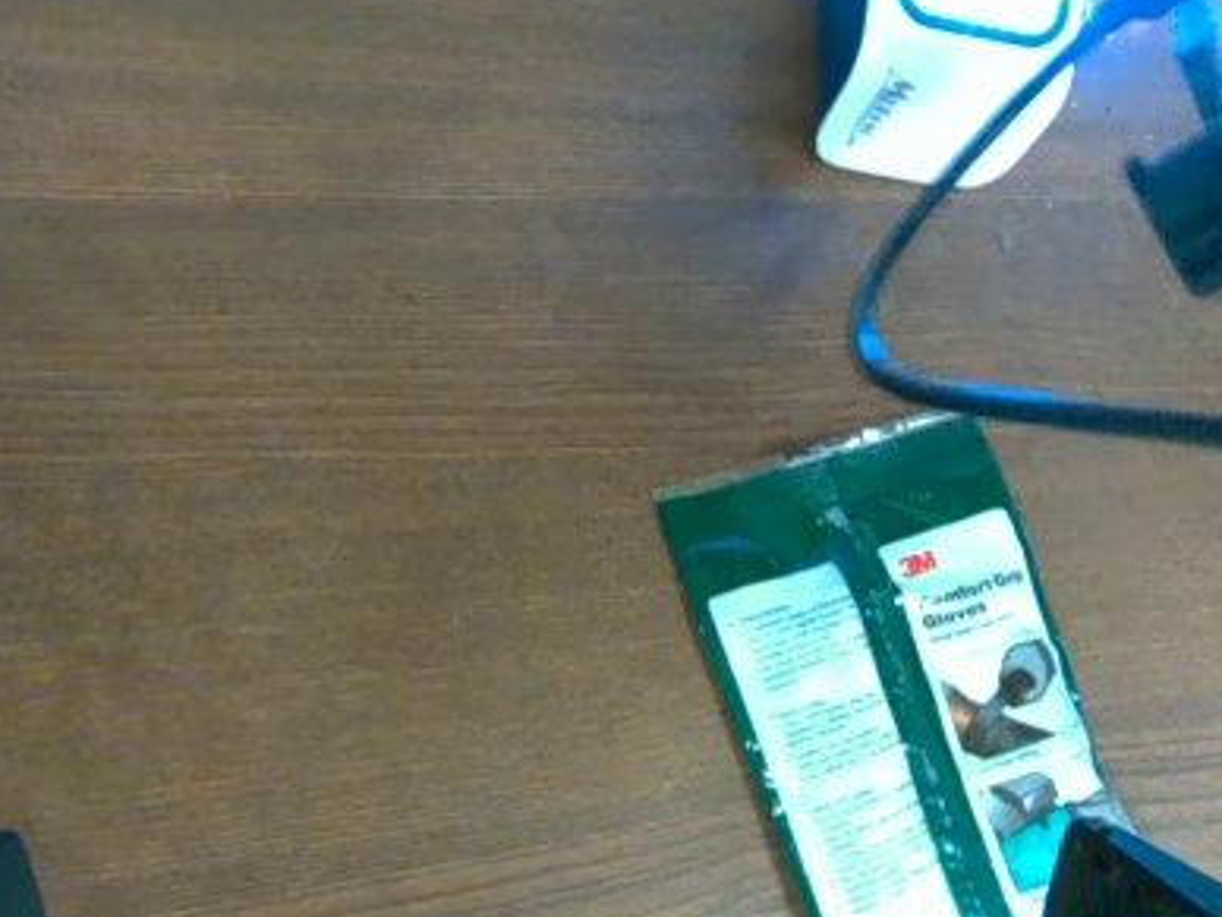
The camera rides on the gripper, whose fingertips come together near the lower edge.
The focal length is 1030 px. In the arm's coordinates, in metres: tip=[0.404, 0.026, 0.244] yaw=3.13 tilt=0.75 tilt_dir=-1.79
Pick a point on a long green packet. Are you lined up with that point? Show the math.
Long green packet: pixel (851, 553)
Going straight down, the gripper lands at: (397, 832)
Offset right in the image ≈ 0.162 m
Offset up in the image ≈ 0.101 m
Image right, in the arm's axes = (cos(yaw), sin(yaw)) = (cos(3.13), sin(3.13)) = (-1.000, 0.012)
Image up, in the arm's axes = (-sin(yaw), cos(yaw)) = (-0.012, -1.000)
Move = offset right × image right + offset up × image up = 0.162 × (-1.000, 0.012) + 0.101 × (-0.012, -1.000) = (-0.163, -0.099) m
Goal = tip + move = (0.404, 0.026) + (-0.163, -0.099) = (0.241, -0.073) m
Distance to move = √((-0.163)² + (-0.099)²) = 0.191 m
Lined up (within 0.02 m)? 0.191 ≥ 0.02, so no
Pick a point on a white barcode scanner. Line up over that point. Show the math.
White barcode scanner: pixel (943, 23)
Going straight down, the gripper lands at: (397, 832)
Offset right in the image ≈ 0.184 m
Offset up in the image ≈ 0.293 m
Image right, in the arm's axes = (cos(yaw), sin(yaw)) = (cos(3.13), sin(3.13)) = (-1.000, 0.012)
Image up, in the arm's axes = (-sin(yaw), cos(yaw)) = (-0.012, -1.000)
Move = offset right × image right + offset up × image up = 0.184 × (-1.000, 0.012) + 0.293 × (-0.012, -1.000) = (-0.188, -0.291) m
Goal = tip + move = (0.404, 0.026) + (-0.188, -0.291) = (0.216, -0.265) m
Distance to move = √((-0.188)² + (-0.291)²) = 0.346 m
Already lined up (within 0.02 m)? 0.346 ≥ 0.02, so no
